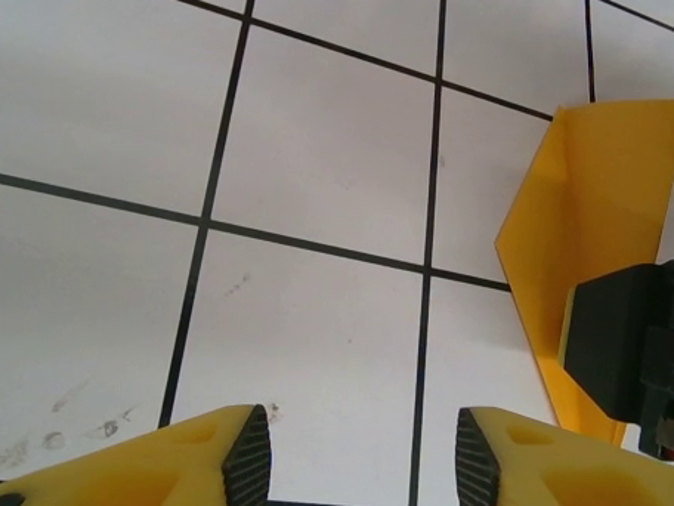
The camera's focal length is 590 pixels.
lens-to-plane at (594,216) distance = 28.8 cm
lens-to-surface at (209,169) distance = 24.0 cm
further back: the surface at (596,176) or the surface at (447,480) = the surface at (596,176)
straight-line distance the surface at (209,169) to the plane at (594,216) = 18.8 cm
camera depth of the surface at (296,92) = 26.3 cm
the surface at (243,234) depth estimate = 23.8 cm
